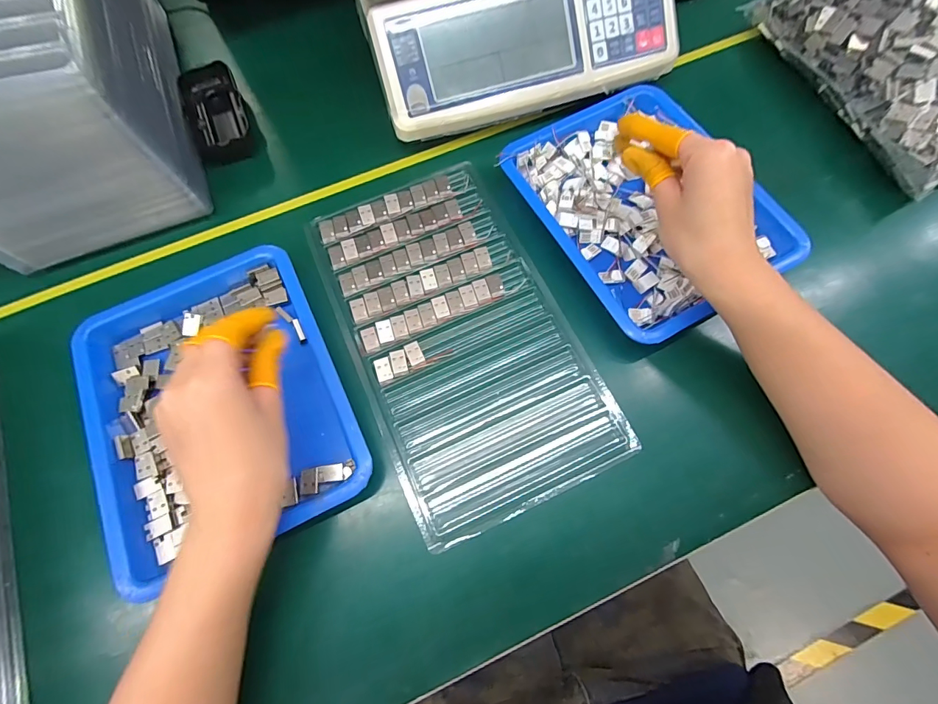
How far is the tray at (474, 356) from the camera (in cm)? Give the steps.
Edges: (382, 193), (539, 504)
Actual span ~ 27.9 cm
Apparent span = sqrt((539 - 382)**2 + (504 - 193)**2) = 348 px
Focal length ~ 420 px
Distance = focal length * actual span / apparent span = 420 * 27.9 / 348 = 33.7 cm
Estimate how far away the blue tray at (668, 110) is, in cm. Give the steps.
Edges: (565, 117), (712, 315)
Actual span ~ 20.9 cm
Apparent span = sqrt((712 - 565)**2 + (315 - 117)**2) = 247 px
Distance = focal length * actual span / apparent span = 420 * 20.9 / 247 = 35.5 cm
